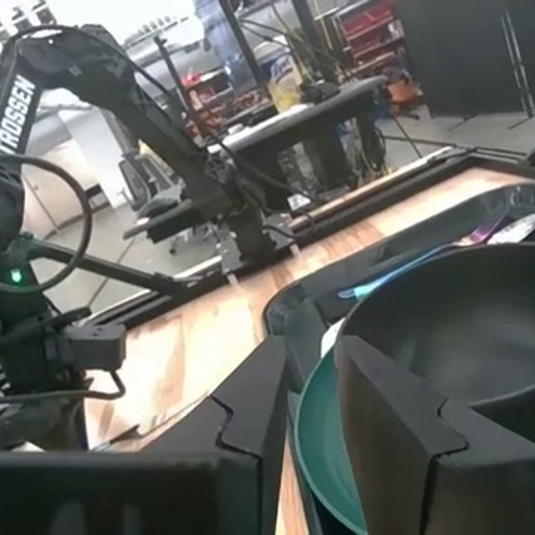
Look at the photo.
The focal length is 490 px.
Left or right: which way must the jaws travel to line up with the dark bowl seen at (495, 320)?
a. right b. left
a
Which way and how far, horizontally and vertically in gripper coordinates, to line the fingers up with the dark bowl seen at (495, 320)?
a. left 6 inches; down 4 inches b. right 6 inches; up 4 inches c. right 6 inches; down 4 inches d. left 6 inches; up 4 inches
c
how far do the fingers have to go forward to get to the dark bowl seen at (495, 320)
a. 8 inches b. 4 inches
a
